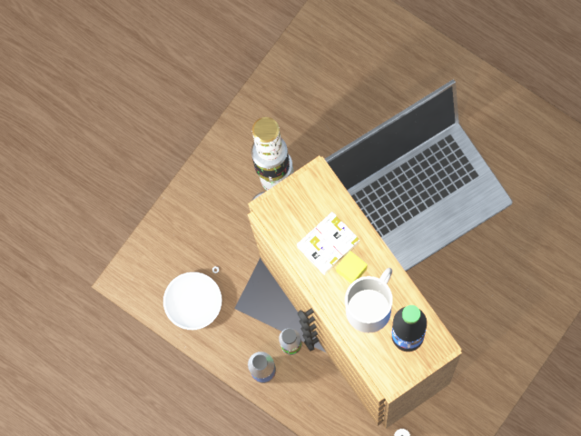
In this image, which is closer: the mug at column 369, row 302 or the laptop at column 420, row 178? The mug.
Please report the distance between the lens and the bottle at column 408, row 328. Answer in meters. Approximately 2.72 meters.
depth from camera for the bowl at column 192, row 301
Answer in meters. Approximately 3.36 meters.
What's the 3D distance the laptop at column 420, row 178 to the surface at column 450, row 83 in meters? Approximately 0.25 meters.
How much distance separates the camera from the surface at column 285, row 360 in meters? Approximately 3.33 meters.
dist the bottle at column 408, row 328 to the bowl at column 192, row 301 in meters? Approximately 0.76 meters.
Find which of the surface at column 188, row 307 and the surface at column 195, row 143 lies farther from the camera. The surface at column 195, row 143.
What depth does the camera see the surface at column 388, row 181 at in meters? Approximately 3.40 meters.
